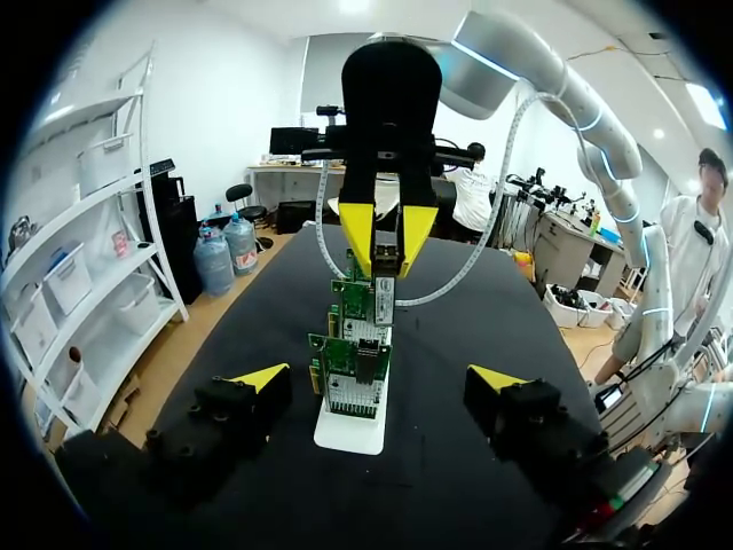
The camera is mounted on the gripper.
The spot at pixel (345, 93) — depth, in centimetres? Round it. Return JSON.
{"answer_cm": 13}
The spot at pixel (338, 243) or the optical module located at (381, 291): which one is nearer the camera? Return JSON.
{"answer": "optical module located at (381, 291)"}
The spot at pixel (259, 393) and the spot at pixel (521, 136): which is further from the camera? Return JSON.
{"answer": "spot at pixel (521, 136)"}
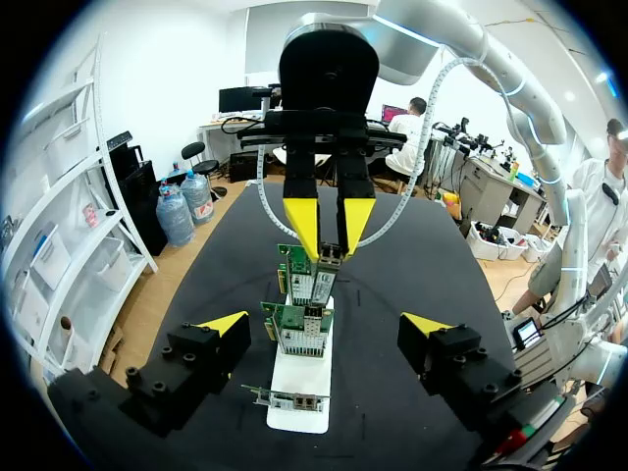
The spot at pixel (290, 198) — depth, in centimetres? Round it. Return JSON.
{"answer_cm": 14}
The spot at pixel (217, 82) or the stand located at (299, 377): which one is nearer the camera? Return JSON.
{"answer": "stand located at (299, 377)"}
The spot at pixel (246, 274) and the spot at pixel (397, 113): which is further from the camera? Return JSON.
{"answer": "spot at pixel (397, 113)"}
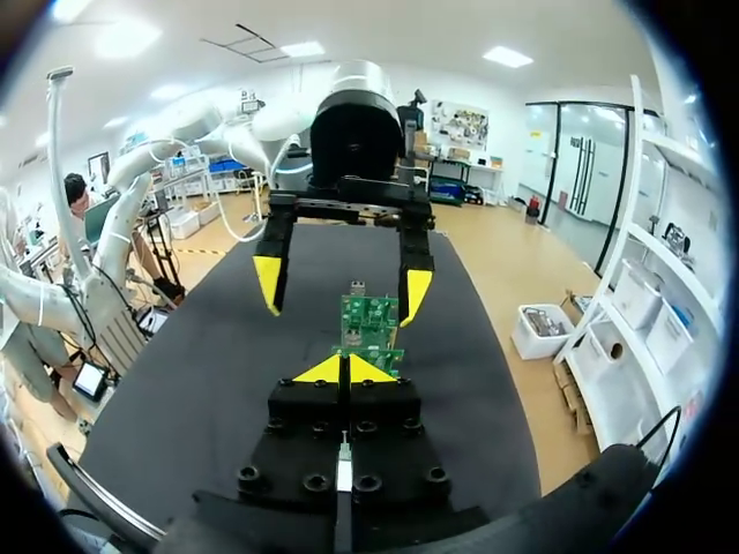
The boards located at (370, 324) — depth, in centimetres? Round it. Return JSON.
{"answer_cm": 29}
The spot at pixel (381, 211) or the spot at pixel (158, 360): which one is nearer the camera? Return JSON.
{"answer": "spot at pixel (381, 211)"}
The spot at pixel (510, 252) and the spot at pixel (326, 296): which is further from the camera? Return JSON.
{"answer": "spot at pixel (510, 252)"}
